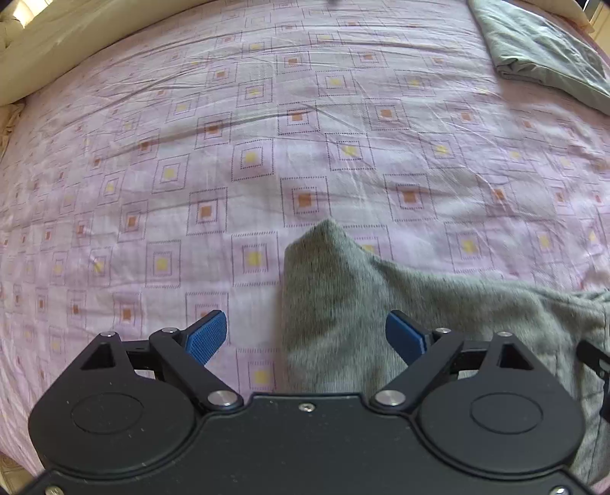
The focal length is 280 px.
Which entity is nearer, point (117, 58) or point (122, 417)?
point (122, 417)

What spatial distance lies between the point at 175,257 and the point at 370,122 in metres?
0.198

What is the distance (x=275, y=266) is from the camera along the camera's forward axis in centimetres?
20.2

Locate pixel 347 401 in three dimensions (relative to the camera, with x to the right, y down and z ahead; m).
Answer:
(0.009, 0.036, 0.061)

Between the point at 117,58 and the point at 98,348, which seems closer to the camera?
the point at 98,348

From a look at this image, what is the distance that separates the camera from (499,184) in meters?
0.198

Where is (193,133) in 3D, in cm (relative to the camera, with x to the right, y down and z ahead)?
(-11.1, -11.4, 24.4)

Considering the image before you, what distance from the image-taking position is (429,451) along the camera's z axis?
43 mm

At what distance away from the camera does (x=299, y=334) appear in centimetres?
17.0

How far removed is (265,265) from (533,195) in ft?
0.781

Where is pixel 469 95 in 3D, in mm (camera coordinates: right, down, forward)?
(165, -158, 225)

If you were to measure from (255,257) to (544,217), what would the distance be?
24.9 cm

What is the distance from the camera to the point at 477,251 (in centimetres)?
18.8

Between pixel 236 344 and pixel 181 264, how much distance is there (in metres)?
0.077

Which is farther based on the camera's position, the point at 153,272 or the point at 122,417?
the point at 153,272

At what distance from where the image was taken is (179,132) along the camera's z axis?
0.809 ft

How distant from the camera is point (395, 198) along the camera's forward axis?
0.206 metres

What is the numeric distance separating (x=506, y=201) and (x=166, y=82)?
0.389m

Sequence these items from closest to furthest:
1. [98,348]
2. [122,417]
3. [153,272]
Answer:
[122,417], [98,348], [153,272]

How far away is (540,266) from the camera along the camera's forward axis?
0.175 metres

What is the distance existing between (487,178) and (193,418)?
9.85 inches

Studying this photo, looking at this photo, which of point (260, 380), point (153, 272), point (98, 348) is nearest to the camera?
point (98, 348)

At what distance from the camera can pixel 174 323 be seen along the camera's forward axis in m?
0.199
